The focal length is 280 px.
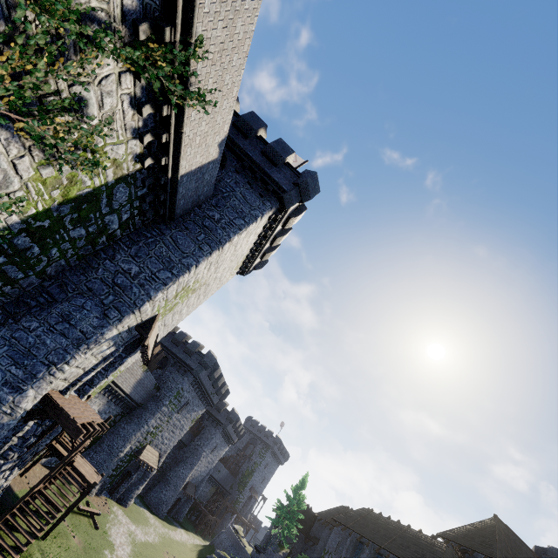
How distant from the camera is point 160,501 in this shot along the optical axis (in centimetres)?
4078

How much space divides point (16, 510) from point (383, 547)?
30537 mm

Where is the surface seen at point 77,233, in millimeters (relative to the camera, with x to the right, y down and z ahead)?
(-7206, -1634, 9961)

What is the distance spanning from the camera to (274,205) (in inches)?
659

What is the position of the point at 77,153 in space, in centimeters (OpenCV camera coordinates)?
(-528, -330, 730)

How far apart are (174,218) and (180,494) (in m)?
50.9

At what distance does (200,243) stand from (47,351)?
23.7 feet

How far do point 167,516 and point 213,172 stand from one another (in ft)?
180

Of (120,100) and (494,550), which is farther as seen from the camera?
(494,550)

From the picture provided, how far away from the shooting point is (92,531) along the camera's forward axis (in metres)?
21.9

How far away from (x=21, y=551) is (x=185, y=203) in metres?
19.0

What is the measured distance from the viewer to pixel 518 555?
100ft

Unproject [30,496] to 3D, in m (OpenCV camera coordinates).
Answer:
(-13.08, 11.43, 14.66)

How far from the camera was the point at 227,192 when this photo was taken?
1570 cm

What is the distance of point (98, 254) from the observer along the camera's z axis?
11.8m

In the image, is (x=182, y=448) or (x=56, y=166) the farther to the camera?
(x=182, y=448)

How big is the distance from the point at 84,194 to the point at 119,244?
11.9 feet

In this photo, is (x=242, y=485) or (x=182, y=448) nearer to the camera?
(x=182, y=448)

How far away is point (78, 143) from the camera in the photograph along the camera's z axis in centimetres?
707

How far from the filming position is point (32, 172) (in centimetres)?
708

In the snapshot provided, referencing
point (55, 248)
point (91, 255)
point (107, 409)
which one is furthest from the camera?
point (107, 409)

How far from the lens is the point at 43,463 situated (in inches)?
894

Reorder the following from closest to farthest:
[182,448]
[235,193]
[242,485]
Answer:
1. [235,193]
2. [182,448]
3. [242,485]
